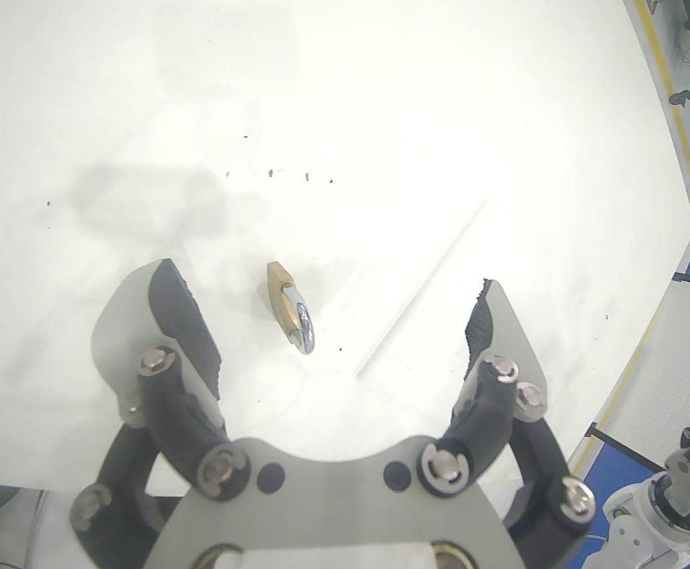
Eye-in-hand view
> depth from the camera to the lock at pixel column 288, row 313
The depth is 0.173 m.
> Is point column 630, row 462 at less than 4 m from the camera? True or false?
true
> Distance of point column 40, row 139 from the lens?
0.132 m or so.
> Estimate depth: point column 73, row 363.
About 0.169 m from the camera.
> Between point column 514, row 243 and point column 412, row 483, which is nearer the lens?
Point column 412, row 483 is the nearer one.
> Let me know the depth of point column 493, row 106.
Somewhere near 0.239 m.
